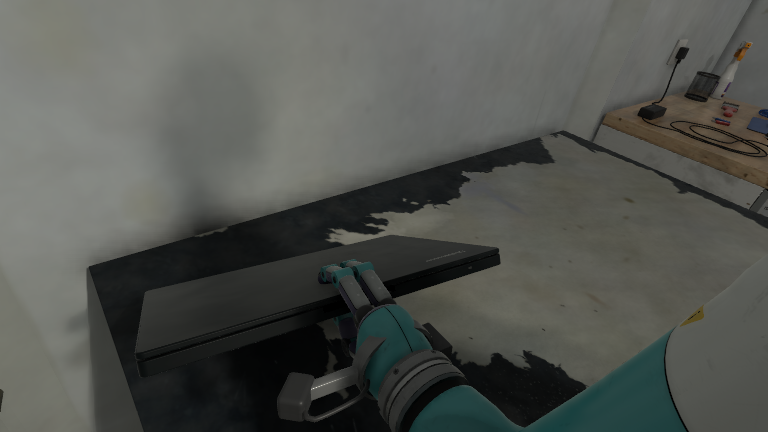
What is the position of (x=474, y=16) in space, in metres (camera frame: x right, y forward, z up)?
(0.179, 0.803, 0.395)

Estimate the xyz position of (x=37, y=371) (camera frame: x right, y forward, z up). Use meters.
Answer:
(-0.510, 0.598, -0.229)

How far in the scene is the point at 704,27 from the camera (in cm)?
151.4

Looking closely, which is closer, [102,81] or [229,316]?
[229,316]

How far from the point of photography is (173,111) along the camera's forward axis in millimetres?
538

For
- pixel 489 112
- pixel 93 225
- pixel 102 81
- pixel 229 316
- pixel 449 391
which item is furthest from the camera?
pixel 489 112

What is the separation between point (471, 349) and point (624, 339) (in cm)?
23.2

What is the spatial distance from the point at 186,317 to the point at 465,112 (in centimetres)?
77.8

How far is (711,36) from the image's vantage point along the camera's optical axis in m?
1.621

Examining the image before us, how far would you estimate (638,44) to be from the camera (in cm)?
121.8

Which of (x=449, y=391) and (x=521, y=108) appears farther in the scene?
(x=521, y=108)

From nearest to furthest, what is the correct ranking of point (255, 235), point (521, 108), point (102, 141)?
point (102, 141) → point (255, 235) → point (521, 108)

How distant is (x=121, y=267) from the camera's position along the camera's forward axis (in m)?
0.556

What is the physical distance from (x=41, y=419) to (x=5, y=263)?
0.973 ft

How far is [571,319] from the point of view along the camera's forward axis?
591 mm

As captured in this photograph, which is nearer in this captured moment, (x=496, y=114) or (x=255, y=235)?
(x=255, y=235)

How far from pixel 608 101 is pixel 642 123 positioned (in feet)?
0.399

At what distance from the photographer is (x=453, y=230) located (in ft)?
2.425

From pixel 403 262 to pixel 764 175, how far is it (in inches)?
45.81

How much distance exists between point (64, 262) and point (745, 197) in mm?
1509

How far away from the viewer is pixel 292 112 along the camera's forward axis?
2.142 ft

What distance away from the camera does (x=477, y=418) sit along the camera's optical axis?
0.752 ft

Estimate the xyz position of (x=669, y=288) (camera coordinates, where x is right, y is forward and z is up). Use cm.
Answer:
(48.1, 68.4, -12.2)
